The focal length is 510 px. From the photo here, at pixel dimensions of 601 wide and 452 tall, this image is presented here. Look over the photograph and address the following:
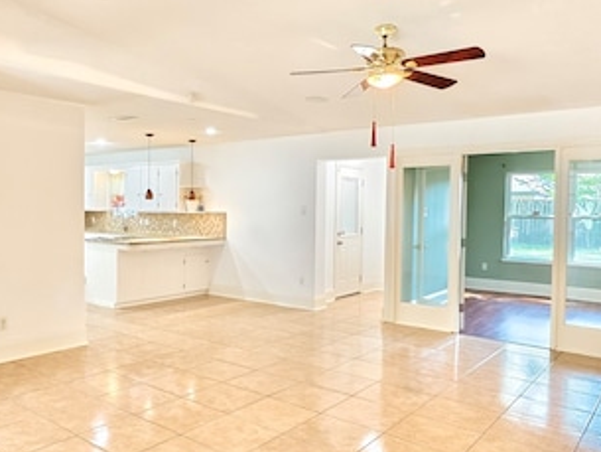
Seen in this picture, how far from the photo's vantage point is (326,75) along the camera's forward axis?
14.9ft

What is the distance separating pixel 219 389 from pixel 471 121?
167 inches

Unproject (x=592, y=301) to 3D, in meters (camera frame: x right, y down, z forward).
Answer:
(2.89, 0.77, 5.92)

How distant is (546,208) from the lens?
366 inches

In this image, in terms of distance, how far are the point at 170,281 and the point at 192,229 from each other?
995mm

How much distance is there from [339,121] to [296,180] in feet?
4.45

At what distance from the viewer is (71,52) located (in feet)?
12.2

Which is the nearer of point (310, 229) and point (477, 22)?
point (477, 22)

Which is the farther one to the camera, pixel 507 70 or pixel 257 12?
pixel 507 70

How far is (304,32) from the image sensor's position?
367cm

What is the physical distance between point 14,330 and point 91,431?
1958mm

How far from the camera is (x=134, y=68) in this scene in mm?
4182

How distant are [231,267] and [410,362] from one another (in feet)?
12.5

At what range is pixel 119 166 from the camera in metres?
9.99

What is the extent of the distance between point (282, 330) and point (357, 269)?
9.42 ft

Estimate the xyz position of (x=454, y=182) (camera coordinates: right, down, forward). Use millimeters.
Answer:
(1721, -516, 6504)

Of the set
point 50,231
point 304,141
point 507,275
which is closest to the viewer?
point 50,231

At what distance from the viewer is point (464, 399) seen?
429cm

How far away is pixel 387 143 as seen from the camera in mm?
6914

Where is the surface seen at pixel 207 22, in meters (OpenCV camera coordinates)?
(-0.66, -1.39, 3.44)

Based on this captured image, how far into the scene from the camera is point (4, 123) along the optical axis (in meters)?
4.34

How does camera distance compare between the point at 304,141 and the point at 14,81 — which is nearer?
the point at 14,81

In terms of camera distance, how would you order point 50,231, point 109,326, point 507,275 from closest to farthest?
point 50,231, point 109,326, point 507,275
